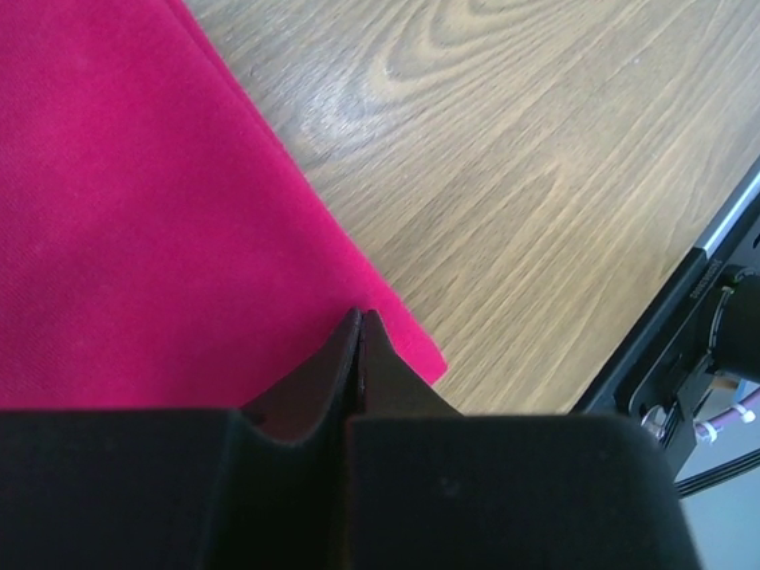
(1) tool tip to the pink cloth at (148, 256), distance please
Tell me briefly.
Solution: Right now, the pink cloth at (148, 256) is 5.9 cm from the gripper tips.
